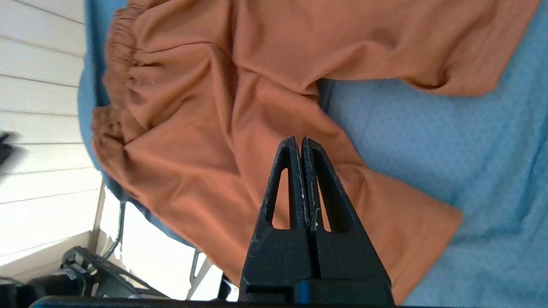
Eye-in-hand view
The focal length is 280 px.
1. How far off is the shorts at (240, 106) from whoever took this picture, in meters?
Roughly 0.278 meters from the viewpoint.
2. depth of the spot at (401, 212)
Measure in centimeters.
Roughly 20.7 centimeters.
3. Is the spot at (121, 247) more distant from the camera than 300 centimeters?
Nope.
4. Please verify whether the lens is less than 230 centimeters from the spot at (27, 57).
Yep.
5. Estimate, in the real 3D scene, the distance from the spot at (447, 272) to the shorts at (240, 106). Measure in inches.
9.3 inches
